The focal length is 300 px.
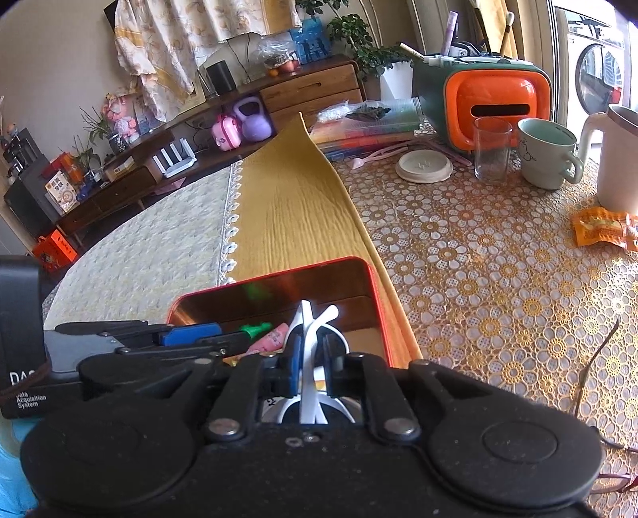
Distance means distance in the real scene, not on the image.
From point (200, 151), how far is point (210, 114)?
0.26 m

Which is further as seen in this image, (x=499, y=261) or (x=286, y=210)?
(x=286, y=210)

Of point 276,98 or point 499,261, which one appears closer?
point 499,261

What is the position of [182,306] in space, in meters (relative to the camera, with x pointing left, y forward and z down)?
(0.121, 0.256, 0.031)

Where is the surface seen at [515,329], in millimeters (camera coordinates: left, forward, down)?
(-171, 207, 48)

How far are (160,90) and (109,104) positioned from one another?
441 mm

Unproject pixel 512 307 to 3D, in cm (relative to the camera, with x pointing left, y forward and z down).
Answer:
(-17.6, 22.0, 3.1)

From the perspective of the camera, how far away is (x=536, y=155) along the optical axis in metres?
0.27

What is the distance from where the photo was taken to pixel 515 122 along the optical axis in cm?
30.1

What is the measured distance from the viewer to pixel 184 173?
1653mm

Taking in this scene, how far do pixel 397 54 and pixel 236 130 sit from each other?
98.8 cm

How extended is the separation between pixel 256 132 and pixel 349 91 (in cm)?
54.8

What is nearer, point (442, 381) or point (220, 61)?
point (442, 381)

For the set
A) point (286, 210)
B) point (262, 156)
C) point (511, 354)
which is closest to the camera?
point (511, 354)

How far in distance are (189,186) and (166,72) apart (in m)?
1.40

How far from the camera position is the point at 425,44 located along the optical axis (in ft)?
3.68

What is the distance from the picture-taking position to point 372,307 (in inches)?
9.79

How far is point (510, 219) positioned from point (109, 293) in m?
0.61

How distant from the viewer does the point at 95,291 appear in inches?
17.85

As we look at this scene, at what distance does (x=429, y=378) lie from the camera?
7.6cm

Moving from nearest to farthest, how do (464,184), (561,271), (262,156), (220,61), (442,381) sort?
(442,381)
(561,271)
(464,184)
(262,156)
(220,61)

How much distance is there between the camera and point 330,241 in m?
0.34

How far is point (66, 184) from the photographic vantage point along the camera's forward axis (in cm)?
171.5
